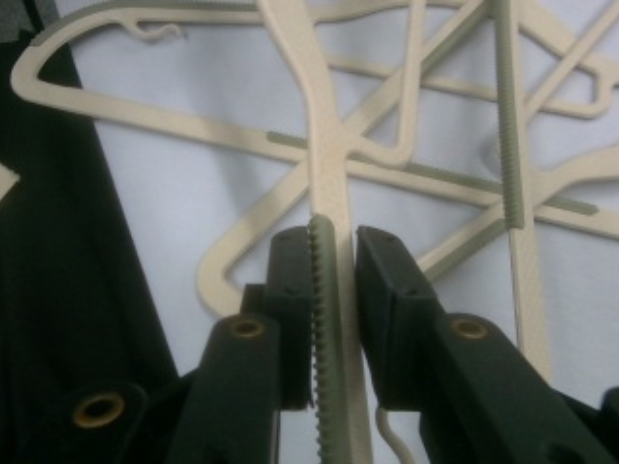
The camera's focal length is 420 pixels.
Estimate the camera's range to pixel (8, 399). 223 mm or so.
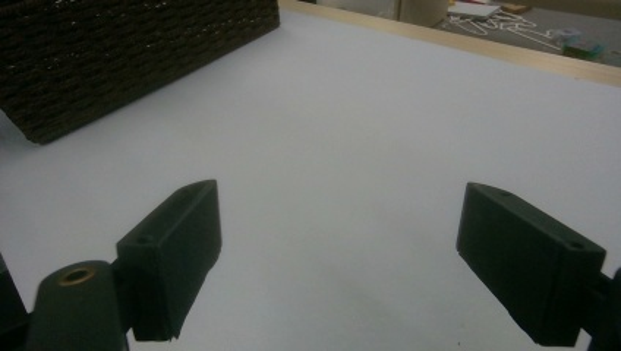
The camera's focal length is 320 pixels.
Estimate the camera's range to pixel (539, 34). 1773 mm or so.
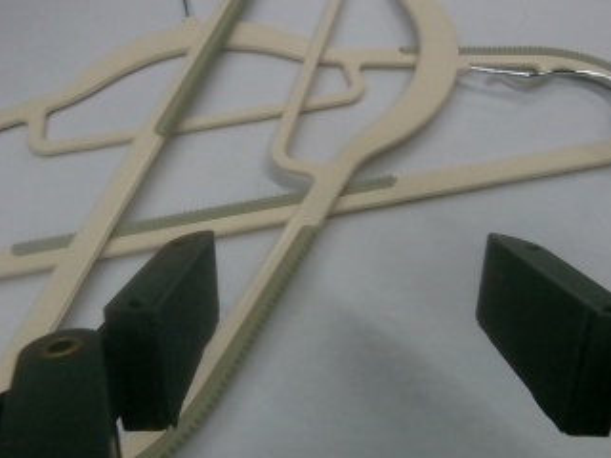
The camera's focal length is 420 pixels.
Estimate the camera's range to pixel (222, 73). 205 mm or so.
